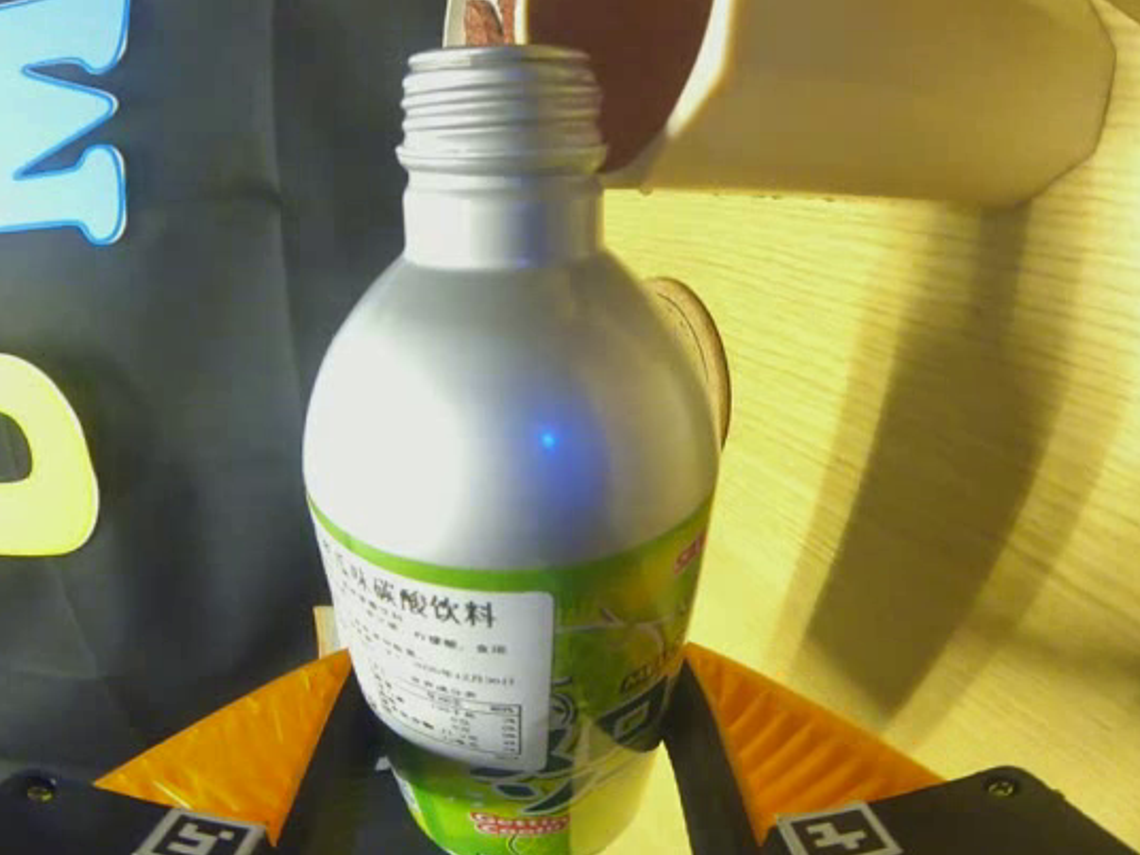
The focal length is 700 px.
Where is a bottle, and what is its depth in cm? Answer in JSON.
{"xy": [509, 413], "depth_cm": 8.2}
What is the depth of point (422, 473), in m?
0.083
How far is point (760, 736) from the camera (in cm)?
10.2
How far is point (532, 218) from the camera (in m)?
0.086
